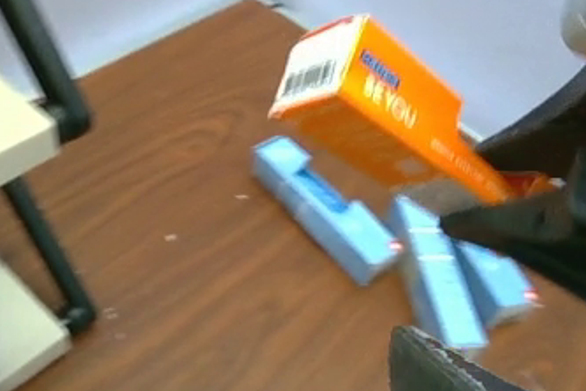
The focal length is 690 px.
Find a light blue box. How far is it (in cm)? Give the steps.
Location: (435, 282)
Edges: (406, 288), (459, 269)
Size in pixels = sqrt((459 - 406)^2 + (288 - 269)^2) = 56 px
True size ≈ 4.7 cm
Depth = focal length * true size / size in pixels = 690 * 4.7 / 56 = 57.9 cm
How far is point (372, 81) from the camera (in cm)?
25.2
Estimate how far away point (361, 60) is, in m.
0.248
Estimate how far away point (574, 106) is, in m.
0.255
